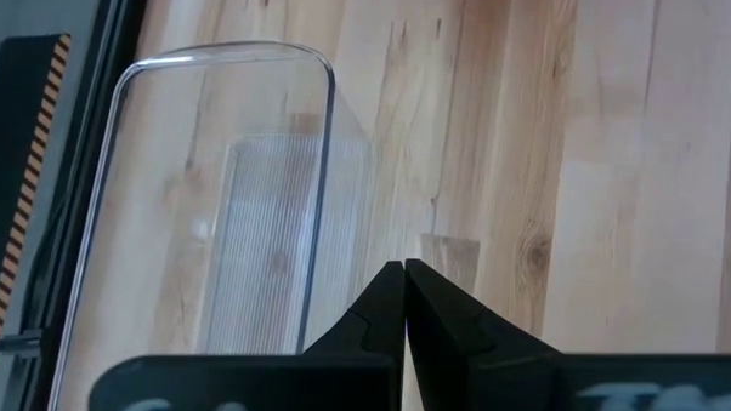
Between point column 222, row 13 and point column 434, row 163, which is further from where the shot was taken?
(A) point column 434, row 163 (B) point column 222, row 13
(B) point column 222, row 13
Point column 264, row 249 is it farther from camera than point column 690, row 193?
(A) No (B) Yes
(B) Yes
What's the distance from my viewpoint to point column 550, row 177?
(A) 253 mm (B) 459 mm (C) 77 mm (D) 139 mm
(A) 253 mm
how far away is point column 171, row 147 from the camera in this shot
(A) 823 mm (B) 362 mm (C) 546 mm (D) 1240 mm
(B) 362 mm
Measure point column 690, row 193 to point column 28, row 267, straight line.
(A) 536 mm (B) 789 mm
(A) 536 mm
